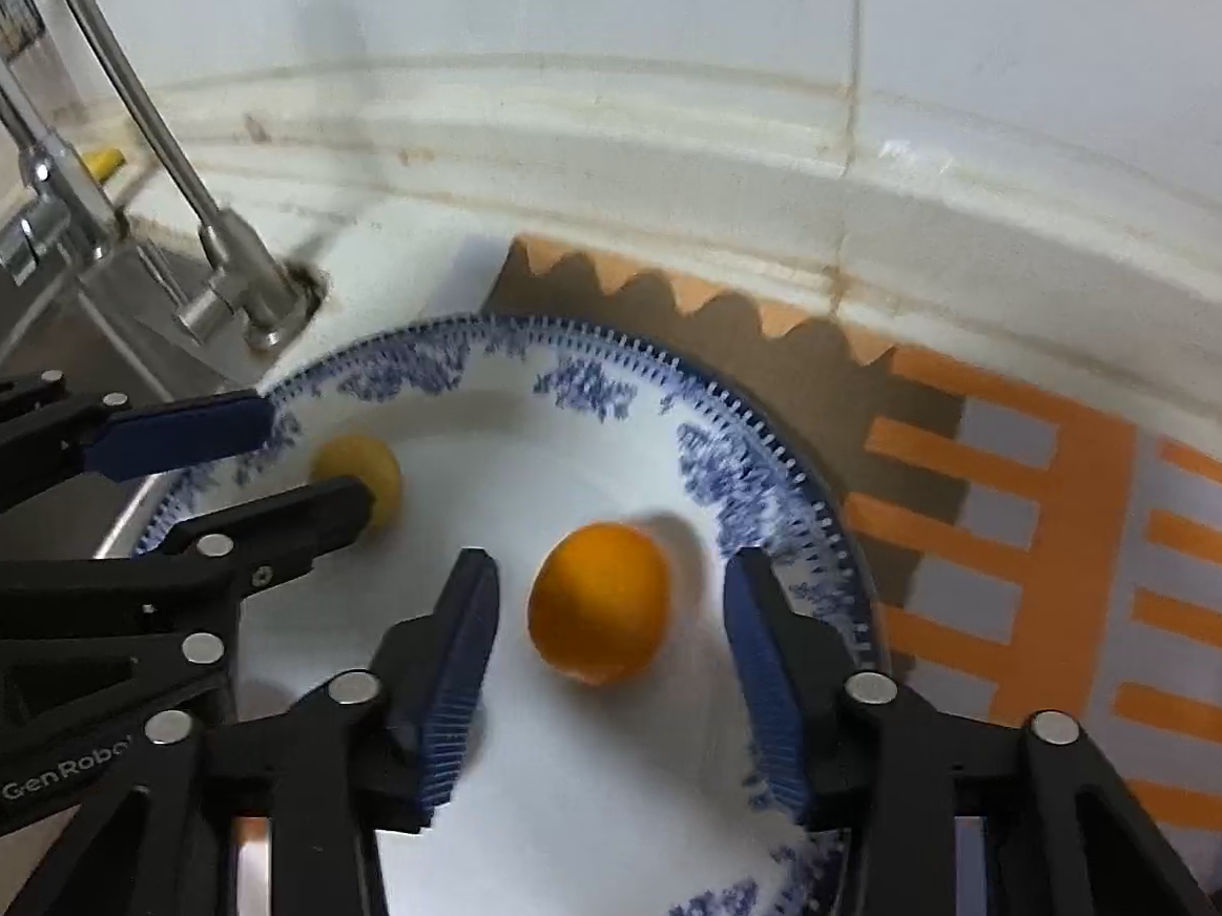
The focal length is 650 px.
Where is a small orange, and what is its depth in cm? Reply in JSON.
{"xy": [598, 613], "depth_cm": 12.1}
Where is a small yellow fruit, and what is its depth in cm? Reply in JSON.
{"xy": [365, 457], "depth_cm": 16.1}
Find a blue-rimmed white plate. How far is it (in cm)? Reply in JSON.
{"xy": [609, 870], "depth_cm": 10.9}
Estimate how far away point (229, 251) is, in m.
0.227
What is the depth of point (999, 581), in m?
0.134
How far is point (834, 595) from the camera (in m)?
0.130
